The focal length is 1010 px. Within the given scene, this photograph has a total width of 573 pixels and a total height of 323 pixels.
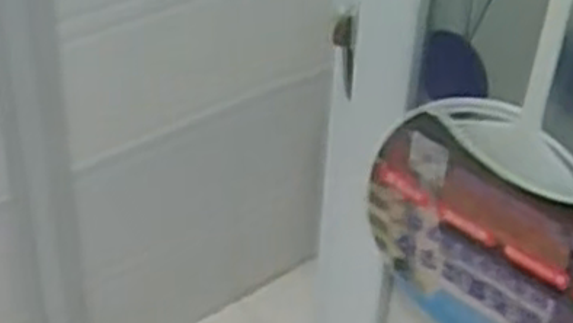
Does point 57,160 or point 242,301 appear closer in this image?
point 57,160

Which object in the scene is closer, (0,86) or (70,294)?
(0,86)

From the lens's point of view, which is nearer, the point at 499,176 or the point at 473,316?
the point at 499,176

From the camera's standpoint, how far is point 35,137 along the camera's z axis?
1.412 meters

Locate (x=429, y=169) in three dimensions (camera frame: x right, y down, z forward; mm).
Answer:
(97, 5, 679)

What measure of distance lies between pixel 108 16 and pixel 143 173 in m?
0.277

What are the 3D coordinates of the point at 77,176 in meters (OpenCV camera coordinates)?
(-0.300, 0.022, 1.483)

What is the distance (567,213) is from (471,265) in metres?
0.099

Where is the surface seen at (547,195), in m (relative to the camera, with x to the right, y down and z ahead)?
(0.158, 0.021, 0.603)

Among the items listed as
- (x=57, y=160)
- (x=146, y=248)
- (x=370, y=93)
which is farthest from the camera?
(x=146, y=248)

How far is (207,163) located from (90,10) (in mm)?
356

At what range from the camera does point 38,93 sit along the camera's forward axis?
1.375m

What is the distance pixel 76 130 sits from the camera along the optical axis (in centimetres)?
143.8

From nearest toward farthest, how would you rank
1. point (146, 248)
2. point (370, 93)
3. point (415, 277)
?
point (415, 277)
point (370, 93)
point (146, 248)

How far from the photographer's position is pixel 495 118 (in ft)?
2.039

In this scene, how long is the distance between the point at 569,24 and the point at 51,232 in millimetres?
1085

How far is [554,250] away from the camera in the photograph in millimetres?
614

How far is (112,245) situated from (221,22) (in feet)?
1.256

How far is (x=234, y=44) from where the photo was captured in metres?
1.518

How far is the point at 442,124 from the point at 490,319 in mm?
142

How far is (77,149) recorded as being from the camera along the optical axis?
1.454 meters

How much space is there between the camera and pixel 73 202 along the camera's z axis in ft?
4.913

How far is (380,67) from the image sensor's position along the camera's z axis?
1.196 m
